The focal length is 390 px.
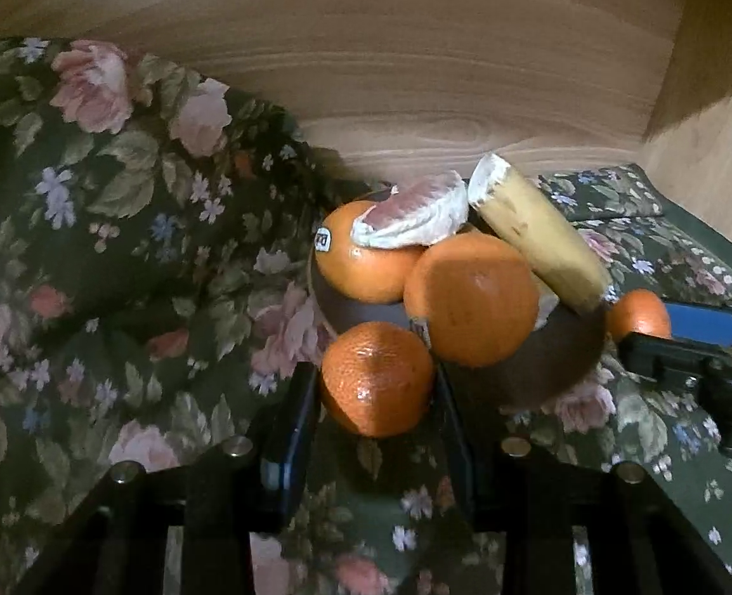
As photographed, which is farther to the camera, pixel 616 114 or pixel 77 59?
pixel 616 114

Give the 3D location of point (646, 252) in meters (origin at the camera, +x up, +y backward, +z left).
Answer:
(0.040, -0.306, -0.270)

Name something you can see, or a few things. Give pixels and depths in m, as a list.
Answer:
- peeled citrus segment [415, 217]: 0.181 m
- dark floral cloth [60, 244]: 0.141 m
- dark brown plate [561, 356]: 0.205 m
- wooden wall [441, 74]: 0.275 m
- small mandarin [376, 387]: 0.109 m

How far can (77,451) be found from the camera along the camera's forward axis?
14.3cm

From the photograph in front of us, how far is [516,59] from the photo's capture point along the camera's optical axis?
27.8 cm

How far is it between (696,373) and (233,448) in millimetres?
158

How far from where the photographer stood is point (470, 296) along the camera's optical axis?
0.165m

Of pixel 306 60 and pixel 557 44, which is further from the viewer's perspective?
pixel 557 44

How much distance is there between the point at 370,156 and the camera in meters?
0.314

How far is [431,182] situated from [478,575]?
0.202 meters

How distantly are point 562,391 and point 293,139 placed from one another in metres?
0.220

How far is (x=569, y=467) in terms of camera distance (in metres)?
0.069

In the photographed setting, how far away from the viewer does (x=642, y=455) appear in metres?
0.167

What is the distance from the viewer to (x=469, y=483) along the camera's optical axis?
7.2 cm

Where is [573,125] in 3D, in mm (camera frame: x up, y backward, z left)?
(182, -347, -222)

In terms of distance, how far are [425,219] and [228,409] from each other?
5.25 inches

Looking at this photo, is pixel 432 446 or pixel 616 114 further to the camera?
pixel 616 114

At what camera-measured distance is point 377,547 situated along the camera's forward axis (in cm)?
14.0
